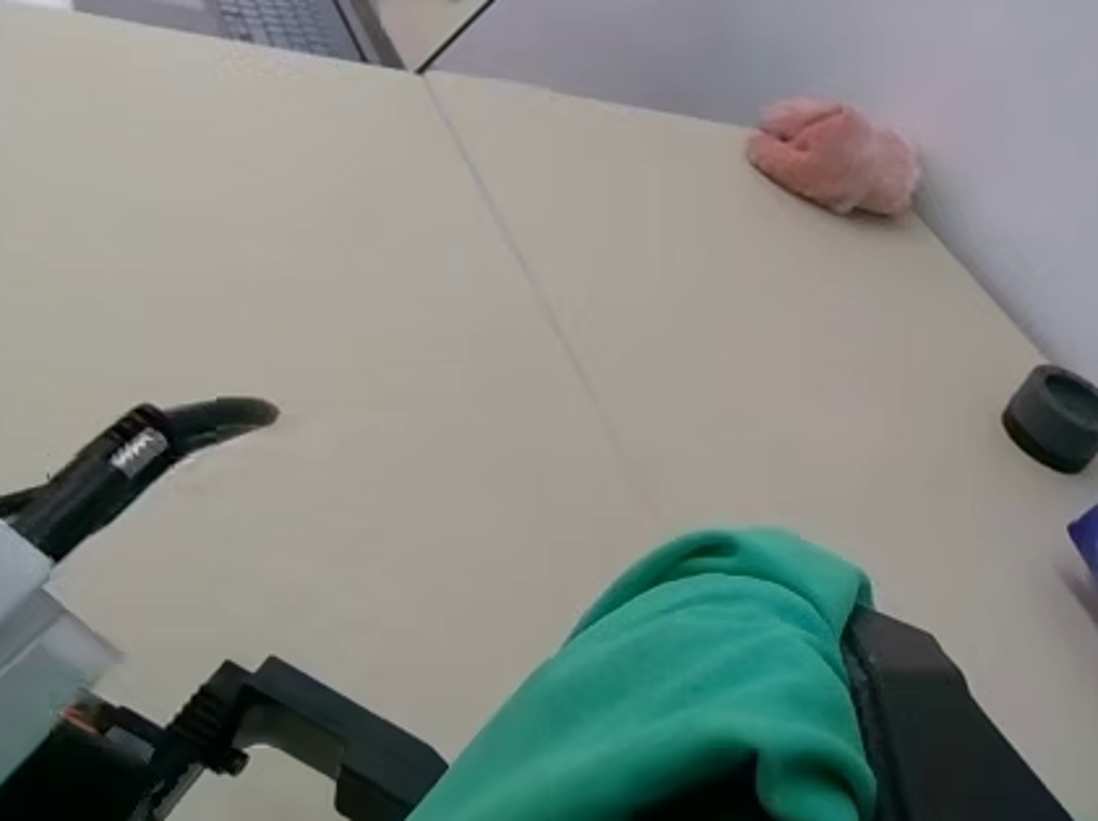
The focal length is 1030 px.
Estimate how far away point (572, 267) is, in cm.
57.7
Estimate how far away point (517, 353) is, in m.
0.502
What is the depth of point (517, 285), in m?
0.544
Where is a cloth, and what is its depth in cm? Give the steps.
Pixel: (817, 149)
Opposite edges: (762, 120), (911, 194)
Size in pixels = √((911 - 762)² + (194 - 120)²) = 166 px
Physical size ≈ 12.9 cm
Distance from the camera = focal length · physical size / size in pixels = 1030 · 12.9 / 166 = 80.0 cm
